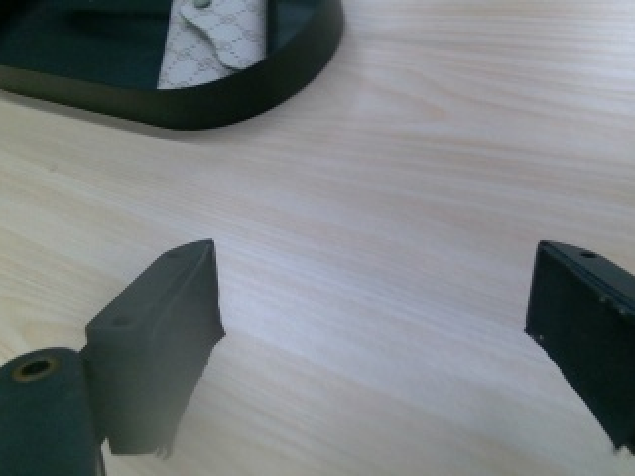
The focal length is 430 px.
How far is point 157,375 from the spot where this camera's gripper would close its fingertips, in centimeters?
5.9

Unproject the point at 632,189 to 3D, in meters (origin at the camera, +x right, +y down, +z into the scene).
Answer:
(0.127, -0.020, 0.168)

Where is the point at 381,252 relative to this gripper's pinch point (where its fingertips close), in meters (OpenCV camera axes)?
(0.014, 0.000, 0.067)

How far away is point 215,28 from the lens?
0.775ft

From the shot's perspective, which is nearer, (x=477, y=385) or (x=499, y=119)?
(x=477, y=385)

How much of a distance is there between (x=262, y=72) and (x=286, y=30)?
0.212 ft

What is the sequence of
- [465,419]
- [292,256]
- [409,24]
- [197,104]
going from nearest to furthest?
[465,419], [292,256], [197,104], [409,24]

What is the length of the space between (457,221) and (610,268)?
0.099 metres

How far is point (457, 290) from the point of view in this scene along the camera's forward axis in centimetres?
16.4

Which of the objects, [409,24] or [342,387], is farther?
[409,24]

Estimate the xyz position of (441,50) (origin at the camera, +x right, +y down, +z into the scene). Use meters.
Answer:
(0.067, -0.102, 0.230)

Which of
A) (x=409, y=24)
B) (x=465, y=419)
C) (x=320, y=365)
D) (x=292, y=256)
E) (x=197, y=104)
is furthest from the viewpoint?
(x=409, y=24)

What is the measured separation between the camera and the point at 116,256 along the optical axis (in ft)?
0.691

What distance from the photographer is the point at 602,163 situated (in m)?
0.176

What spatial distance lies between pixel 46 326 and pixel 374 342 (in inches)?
5.86

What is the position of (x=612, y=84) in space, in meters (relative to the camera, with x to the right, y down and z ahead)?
(0.138, -0.072, 0.195)

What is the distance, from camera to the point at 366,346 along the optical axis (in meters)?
0.162

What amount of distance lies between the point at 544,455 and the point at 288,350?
0.306 feet

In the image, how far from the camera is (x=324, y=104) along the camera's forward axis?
9.06 inches

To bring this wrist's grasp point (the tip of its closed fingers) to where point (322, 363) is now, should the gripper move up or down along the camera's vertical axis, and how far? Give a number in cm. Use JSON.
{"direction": "down", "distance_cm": 4.1}

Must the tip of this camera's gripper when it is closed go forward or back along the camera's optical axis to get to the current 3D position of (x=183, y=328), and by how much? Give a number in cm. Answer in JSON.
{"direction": "back", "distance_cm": 3.2}

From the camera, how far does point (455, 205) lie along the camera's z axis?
0.598 feet

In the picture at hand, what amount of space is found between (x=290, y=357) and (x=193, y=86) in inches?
5.52

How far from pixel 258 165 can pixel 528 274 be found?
0.440 feet

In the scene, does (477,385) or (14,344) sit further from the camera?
(14,344)

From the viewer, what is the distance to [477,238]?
172 mm

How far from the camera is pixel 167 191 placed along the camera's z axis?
0.224 meters
